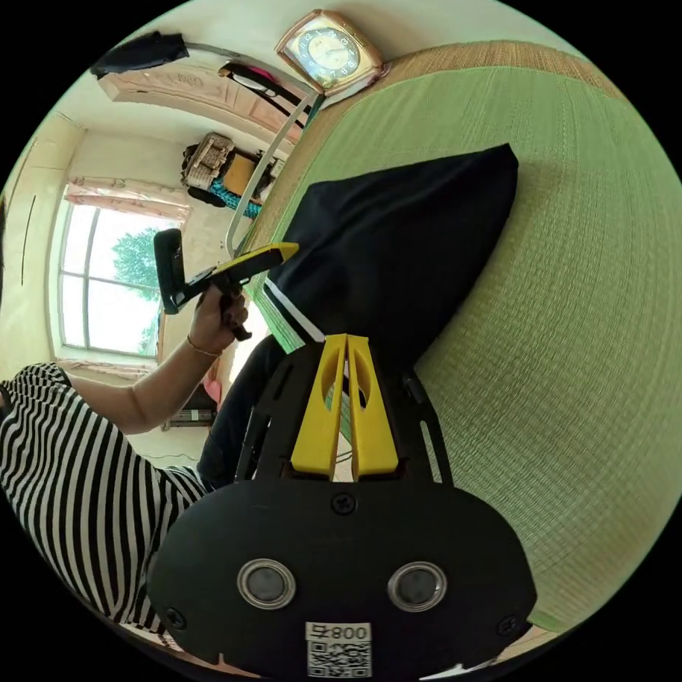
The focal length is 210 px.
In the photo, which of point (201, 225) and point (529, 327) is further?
point (201, 225)

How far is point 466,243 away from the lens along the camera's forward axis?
0.173m

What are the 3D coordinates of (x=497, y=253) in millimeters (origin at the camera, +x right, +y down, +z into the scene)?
(158, -89, 166)

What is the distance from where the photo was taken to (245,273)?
0.252 metres

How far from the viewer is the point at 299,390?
0.084 meters

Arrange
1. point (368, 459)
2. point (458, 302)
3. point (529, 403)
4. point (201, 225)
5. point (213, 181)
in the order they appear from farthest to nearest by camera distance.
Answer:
point (201, 225) → point (213, 181) → point (458, 302) → point (529, 403) → point (368, 459)

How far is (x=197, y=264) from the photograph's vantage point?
266.9 centimetres

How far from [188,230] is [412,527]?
3576mm

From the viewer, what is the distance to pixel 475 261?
0.173 m

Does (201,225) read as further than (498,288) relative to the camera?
Yes

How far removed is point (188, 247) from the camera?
96.35 inches

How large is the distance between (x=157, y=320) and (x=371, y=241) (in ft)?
12.368

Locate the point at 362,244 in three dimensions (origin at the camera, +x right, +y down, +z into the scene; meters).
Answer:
(0.025, -0.115, 0.233)

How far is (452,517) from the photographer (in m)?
0.038

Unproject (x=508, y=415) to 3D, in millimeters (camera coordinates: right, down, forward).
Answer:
(147, 65, 141)

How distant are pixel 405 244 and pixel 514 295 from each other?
0.122m

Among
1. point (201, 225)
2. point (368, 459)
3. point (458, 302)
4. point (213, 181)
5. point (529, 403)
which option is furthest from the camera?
point (201, 225)

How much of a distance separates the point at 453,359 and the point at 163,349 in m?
4.091

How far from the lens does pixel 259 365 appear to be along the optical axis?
45.4 centimetres

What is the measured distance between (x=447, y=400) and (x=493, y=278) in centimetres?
13.1

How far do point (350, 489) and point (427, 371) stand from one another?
0.600 ft

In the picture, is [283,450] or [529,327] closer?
[283,450]

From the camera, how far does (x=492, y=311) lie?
0.168 meters
